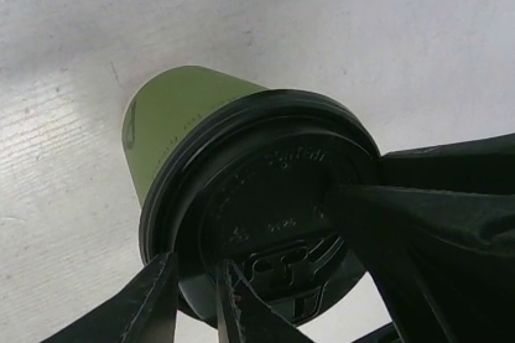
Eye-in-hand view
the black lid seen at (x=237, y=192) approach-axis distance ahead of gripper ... 1.7 cm
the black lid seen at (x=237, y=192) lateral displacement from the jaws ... right: 1.2 cm
